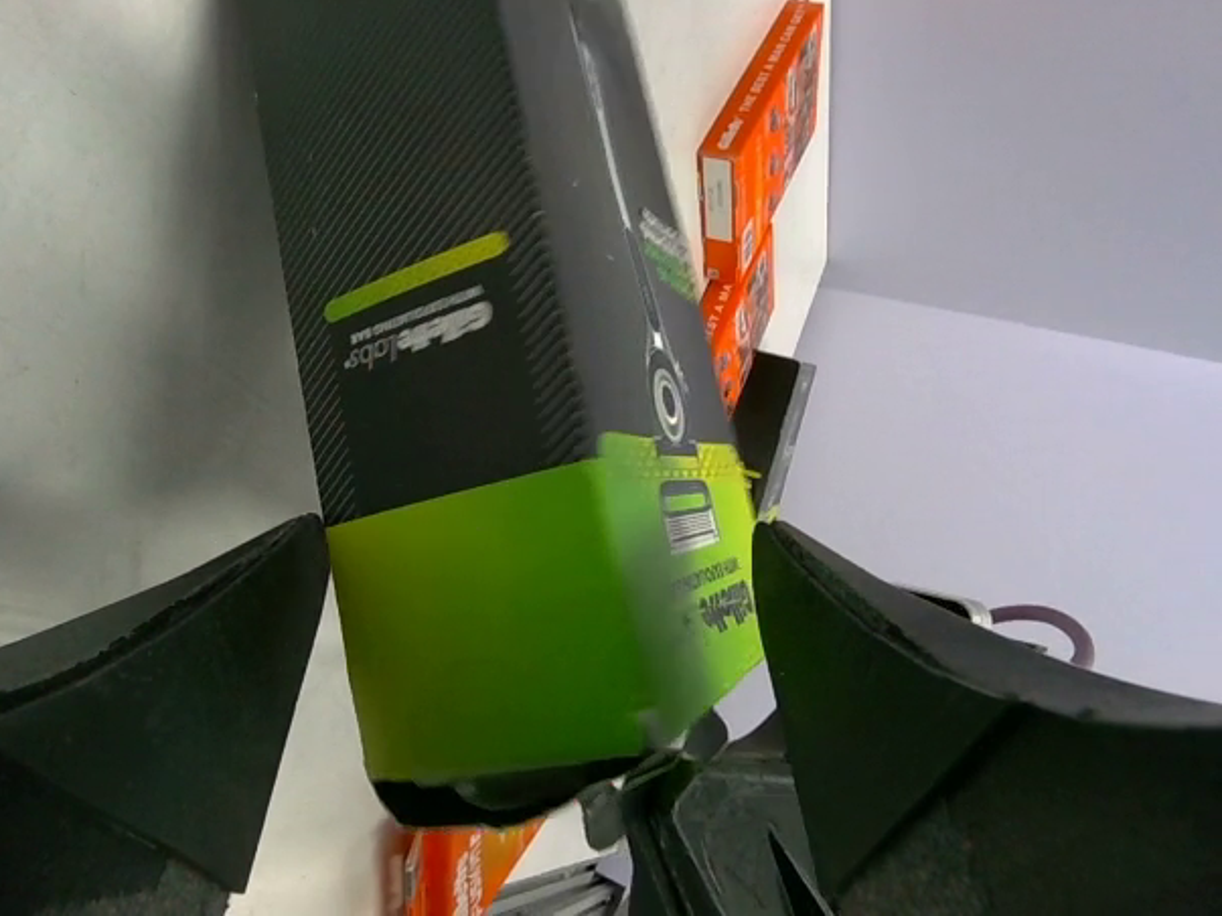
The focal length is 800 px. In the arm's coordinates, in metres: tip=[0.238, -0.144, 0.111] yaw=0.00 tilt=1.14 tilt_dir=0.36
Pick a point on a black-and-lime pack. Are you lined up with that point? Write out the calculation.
Black-and-lime pack: at (529, 475)
Spot straight below the gripper: (542, 530)
Error right in the image ≈ -0.014 m
Error up in the image ≈ 0.023 m
Image right, in the arm's axes = (cos(yaw), sin(yaw)) = (cos(0.00), sin(0.00)) = (1.000, 0.000)
Image up, in the arm's axes = (-sin(yaw), cos(yaw)) = (0.000, 1.000)
Move = error right × image right + error up × image up = -0.014 × (1.000, 0.000) + 0.023 × (0.000, 1.000) = (-0.014, 0.023) m
New position = tip + move = (0.238, -0.144) + (-0.014, 0.023) = (0.224, -0.121) m
Distance to move = √((-0.014)² + 0.023²) = 0.027 m
Lined up (within 0.02 m)? 0.027 ≥ 0.02, so no
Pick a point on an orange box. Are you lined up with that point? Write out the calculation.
Orange box: at (750, 150)
Spot straight below the gripper: (542, 530)
Error right in the image ≈ 0.377 m
Error up in the image ≈ -0.010 m (measured parallel to the ground, though from here the point appears above the landing spot)
Image right, in the arm's axes = (cos(yaw), sin(yaw)) = (cos(0.00), sin(0.00)) = (1.000, 0.000)
Image up, in the arm's axes = (-sin(yaw), cos(yaw)) = (0.000, 1.000)
Move = error right × image right + error up × image up = 0.377 × (1.000, 0.000) + (-0.010) × (0.000, 1.000) = (0.377, -0.010) m
New position = tip + move = (0.238, -0.144) + (0.377, -0.010) = (0.615, -0.154) m
Distance to move = √(0.377² + (-0.010)²) = 0.377 m
Lined up (within 0.02 m)? 0.377 ≥ 0.02, so no
